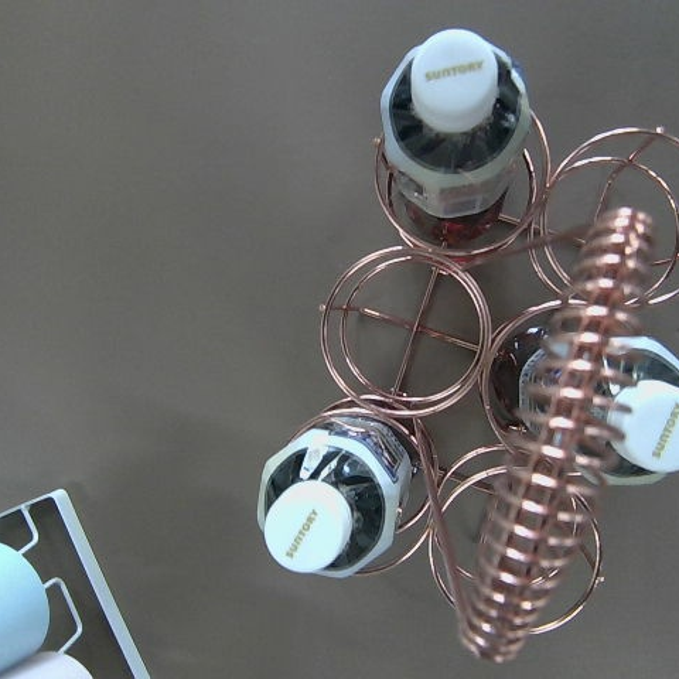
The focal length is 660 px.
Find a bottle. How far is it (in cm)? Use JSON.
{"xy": [454, 102], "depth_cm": 24.2}
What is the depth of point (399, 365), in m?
0.448
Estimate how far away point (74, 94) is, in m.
0.459
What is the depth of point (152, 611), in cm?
47.3
